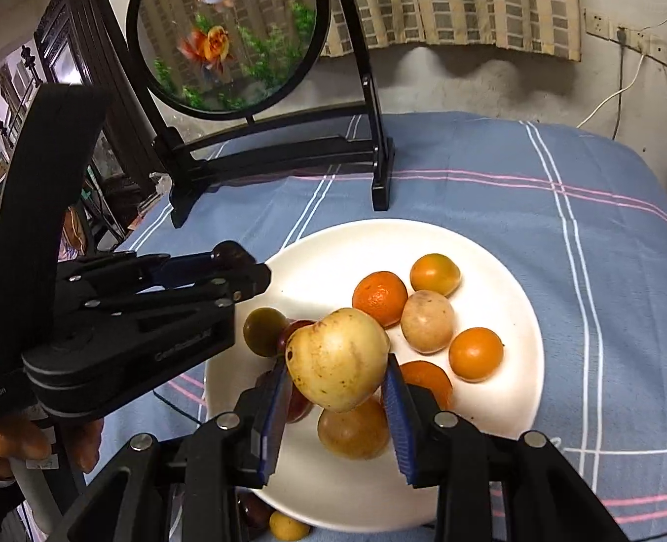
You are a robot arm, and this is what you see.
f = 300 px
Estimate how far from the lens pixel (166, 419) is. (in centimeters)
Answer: Roughly 23.0 centimeters from the viewpoint.
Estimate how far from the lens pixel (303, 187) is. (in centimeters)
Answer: Roughly 42.0 centimeters from the viewpoint.
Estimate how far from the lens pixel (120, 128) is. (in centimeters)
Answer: Roughly 108.7 centimeters from the viewpoint.
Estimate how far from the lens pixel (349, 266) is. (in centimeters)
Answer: Roughly 28.3 centimeters from the viewpoint.
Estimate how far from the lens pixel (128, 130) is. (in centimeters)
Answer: Roughly 112.4 centimeters from the viewpoint.
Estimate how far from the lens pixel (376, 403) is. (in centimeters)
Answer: Roughly 17.8 centimeters from the viewpoint.
